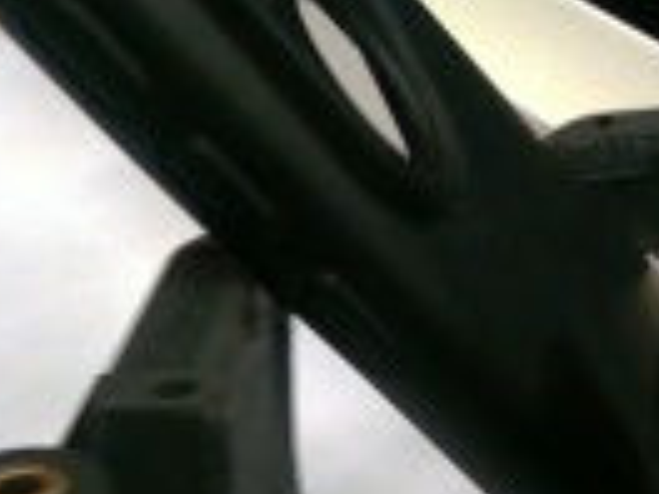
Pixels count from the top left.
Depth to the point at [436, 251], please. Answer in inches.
4.5 in.

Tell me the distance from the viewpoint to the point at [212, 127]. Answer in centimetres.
10.5 cm.

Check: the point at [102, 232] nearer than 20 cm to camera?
No.

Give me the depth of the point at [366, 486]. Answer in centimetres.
31.9 cm.

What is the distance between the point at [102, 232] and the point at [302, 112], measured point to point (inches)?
11.2 in.

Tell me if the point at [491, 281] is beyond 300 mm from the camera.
No.

